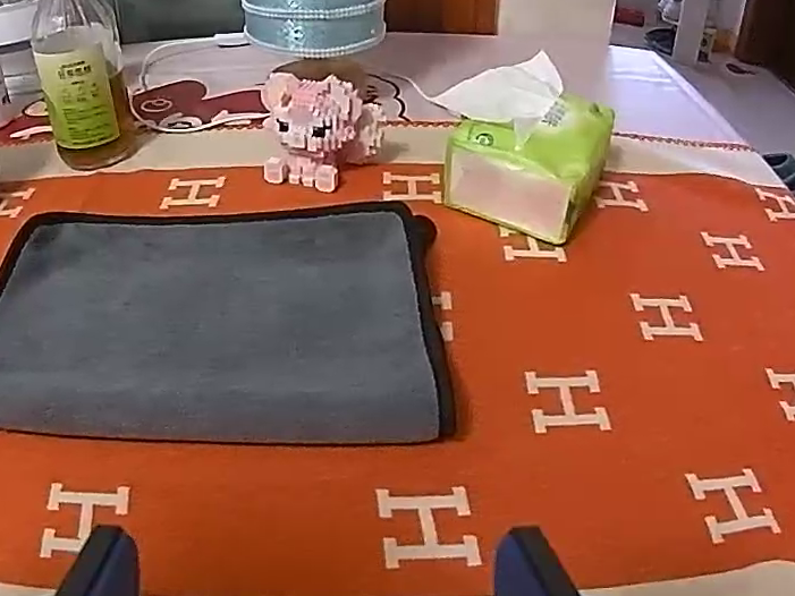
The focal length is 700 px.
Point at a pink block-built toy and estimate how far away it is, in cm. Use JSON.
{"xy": [322, 120], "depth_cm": 50.8}
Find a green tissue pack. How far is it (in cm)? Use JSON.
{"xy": [524, 177], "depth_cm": 46.3}
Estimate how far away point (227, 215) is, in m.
0.492
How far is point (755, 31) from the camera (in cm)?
253.9
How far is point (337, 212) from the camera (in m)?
0.479
